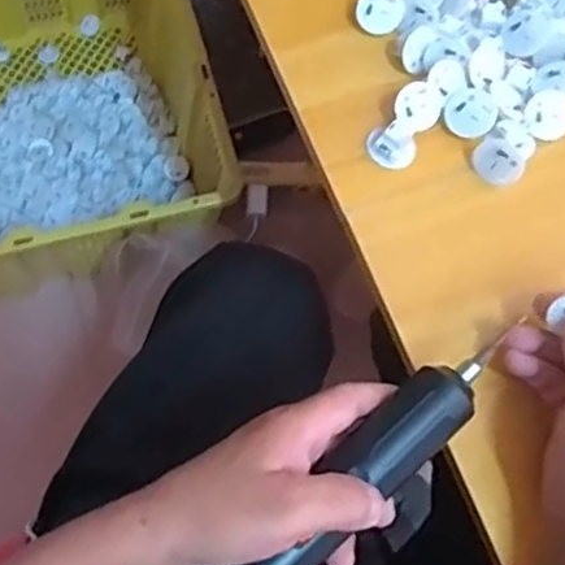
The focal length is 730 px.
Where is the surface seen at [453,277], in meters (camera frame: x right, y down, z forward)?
(0.109, -0.006, 0.501)

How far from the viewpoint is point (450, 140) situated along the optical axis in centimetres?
52.4

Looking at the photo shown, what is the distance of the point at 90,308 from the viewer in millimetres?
944

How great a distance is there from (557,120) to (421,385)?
0.728ft

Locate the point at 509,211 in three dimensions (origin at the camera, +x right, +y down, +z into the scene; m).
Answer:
(0.149, -0.051, 0.518)

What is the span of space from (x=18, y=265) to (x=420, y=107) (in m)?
0.626

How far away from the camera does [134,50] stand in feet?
3.506

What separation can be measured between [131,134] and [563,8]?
580 millimetres

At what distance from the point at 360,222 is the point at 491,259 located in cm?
8.8

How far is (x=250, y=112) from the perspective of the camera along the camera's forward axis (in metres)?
1.013

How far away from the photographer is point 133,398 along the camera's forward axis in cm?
53.6

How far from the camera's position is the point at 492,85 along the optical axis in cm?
51.9

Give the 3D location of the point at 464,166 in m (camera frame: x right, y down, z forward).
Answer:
(0.122, -0.082, 0.522)

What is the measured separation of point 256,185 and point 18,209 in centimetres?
31.5

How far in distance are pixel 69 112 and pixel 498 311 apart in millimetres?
687

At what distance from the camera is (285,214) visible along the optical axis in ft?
3.210

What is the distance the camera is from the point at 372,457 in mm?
403

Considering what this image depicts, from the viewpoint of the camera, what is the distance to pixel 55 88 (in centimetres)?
100.1
